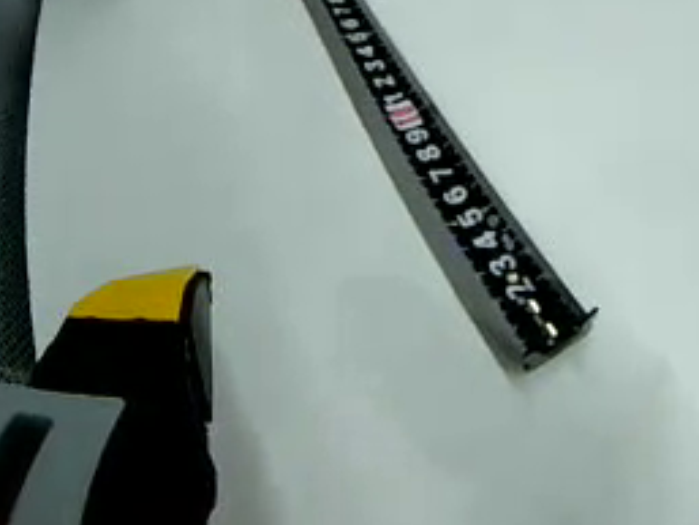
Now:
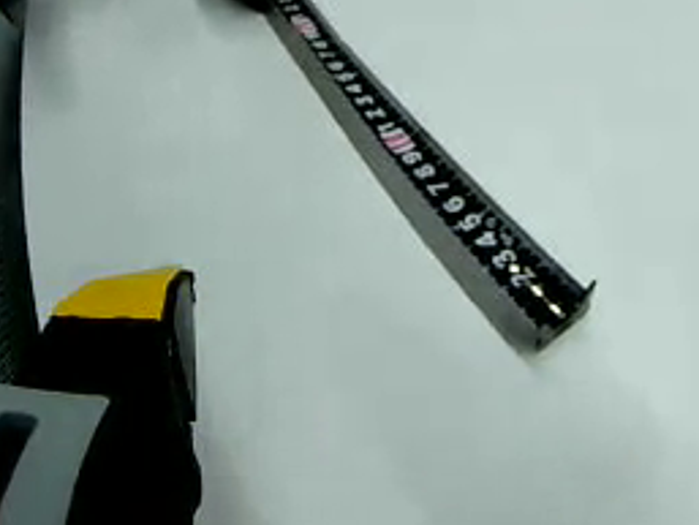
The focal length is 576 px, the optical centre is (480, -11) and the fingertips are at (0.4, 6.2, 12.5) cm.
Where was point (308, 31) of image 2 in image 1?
out of view
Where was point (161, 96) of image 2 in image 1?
[176, 50]
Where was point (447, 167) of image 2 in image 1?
[453, 150]
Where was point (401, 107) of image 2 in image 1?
[412, 76]
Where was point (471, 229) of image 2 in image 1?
[471, 227]
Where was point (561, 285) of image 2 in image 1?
[561, 303]
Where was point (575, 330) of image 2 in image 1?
[568, 353]
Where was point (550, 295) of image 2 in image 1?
[548, 313]
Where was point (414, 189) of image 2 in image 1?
[415, 174]
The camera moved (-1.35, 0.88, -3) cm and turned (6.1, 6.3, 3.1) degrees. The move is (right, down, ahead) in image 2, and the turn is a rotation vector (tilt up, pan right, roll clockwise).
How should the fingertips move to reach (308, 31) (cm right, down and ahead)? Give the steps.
Same point in image 1: out of view, so can't triangulate
Estimated depth ≈ 29.3 cm
Right of the camera ≈ -9.0 cm
Down from the camera ≈ 2.2 cm
Offset = (right, down, depth) - fingertips = (-9.0, 2.2, 29.3) - (0.4, 6.2, 12.5) = (-9.4, -4.0, 16.8) cm
Is that point where the fingertips would close? no
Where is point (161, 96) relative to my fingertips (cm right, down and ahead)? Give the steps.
Same point in image 1: (176, 50)
Lens distortion: large, but it has little effect on this depth
Corrected for the turn = (176, 50) rotated by (-6.1, -6.3, -3.1) degrees = (88, 139)
Parallax in x = 88 - 161 = -73 px
Pixels from centre = 88 - 480 = -392 px
Depth = (focal length * move right - pixels from centre * move ahead) / parallax = (576 * (-1.35) - (-392) * (-3)) / (-73) = (-777.6 - 1176) / (-73) = -1953.6 / (-73) = 26.8 cm
Right of the camera ≈ -16.9 cm
Down from the camera ≈ 5.7 cm
Offset = (right, down, depth) - fingertips = (-16.9, 5.7, 26.8) - (0.4, 6.2, 12.5) = (-17.3, -0.5, 14.3) cm
Is that point where the fingertips would close? no
